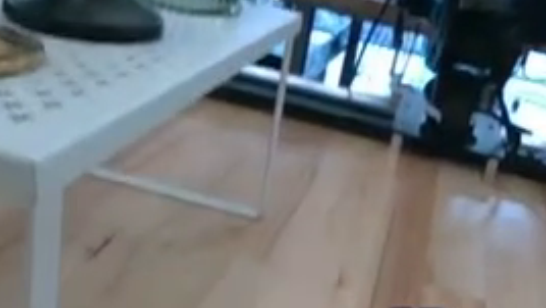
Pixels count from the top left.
Query: How far from the camera would you say pixel 72,166 is, in inches? A rough figure will do. Just the number.
Result: 8
Query: Depth estimate for pixel 373,137, please. Report lengths in inches. A rough figure will do. Just the number.
Result: 31
Query: distance from camera to pixel 45,192, in inches? A rough figure will do. Just the number.
Result: 7
Query: What's the range from the camera to pixel 333,96, in inches? A rough figure will do. Just the number.
Result: 33
Query: Next: pixel 200,278 or pixel 204,156, which is closer to the camera?
Result: pixel 200,278
Query: Distance of pixel 471,188 from the lens, in inches? A rough figure will do. Just the number.
Result: 26
Query: Measure the straight-line distance from pixel 333,96 to pixel 204,156. Report lengths in inches. A rough figure will do. Just the number.
Result: 10
